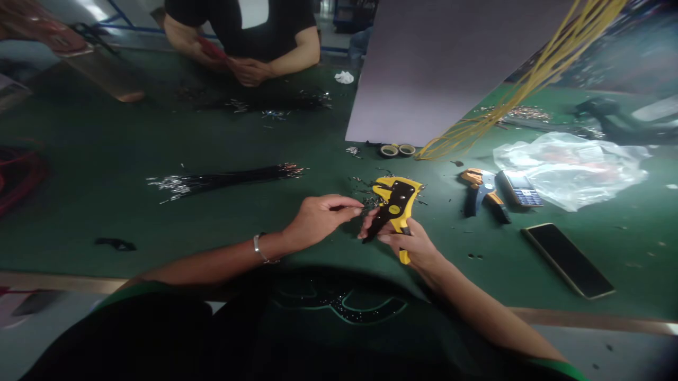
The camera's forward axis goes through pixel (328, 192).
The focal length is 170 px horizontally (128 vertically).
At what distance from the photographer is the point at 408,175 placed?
417mm

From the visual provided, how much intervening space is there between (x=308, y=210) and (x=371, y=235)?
0.491ft

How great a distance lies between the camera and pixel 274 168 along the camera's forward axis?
1.328ft

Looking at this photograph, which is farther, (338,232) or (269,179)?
(269,179)

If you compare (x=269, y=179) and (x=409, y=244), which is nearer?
(x=409, y=244)

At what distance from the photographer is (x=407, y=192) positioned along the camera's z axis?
239 millimetres

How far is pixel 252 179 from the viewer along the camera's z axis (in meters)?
0.39

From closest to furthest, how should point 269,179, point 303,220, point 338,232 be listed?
point 303,220
point 338,232
point 269,179

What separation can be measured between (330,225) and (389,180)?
0.13 m

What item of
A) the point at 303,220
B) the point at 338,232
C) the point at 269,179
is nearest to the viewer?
the point at 303,220

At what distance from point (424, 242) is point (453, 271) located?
92 millimetres

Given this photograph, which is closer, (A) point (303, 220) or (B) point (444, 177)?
(A) point (303, 220)

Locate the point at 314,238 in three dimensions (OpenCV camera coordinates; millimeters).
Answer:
(-19, 80, 221)

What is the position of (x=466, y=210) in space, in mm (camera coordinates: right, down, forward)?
(313, 54, 380)

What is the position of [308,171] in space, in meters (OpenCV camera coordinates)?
(-0.048, -0.066, 0.405)

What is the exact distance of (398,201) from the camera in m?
0.25

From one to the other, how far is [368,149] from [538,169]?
0.44m

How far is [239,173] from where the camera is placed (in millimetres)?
394

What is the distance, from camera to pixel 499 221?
0.38 meters

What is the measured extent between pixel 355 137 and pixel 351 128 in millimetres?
33

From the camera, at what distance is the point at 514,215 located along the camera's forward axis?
388 millimetres

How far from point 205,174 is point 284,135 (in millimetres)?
234

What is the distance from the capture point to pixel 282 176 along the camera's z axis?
1.302ft
